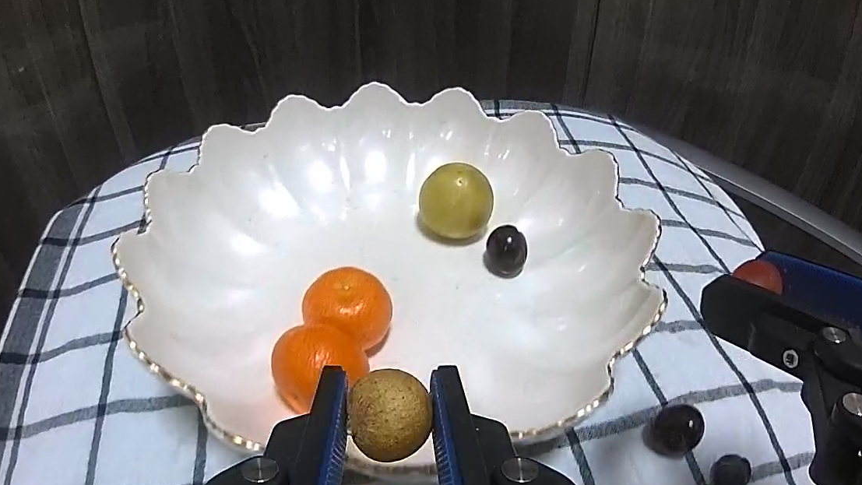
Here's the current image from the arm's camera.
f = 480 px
Q1. After exchanging the positions of the tan fruit seen at (391, 415) and the dark grape seen at (505, 249), would the camera see the dark grape seen at (505, 249) as the more distant of the two?
A1. no

Q2. Which direction should the green grape seen at (457, 201) be pushed, toward the camera or away from the camera, so it ends up the same distance from the lens as the tan fruit seen at (391, 415)?
A2. toward the camera

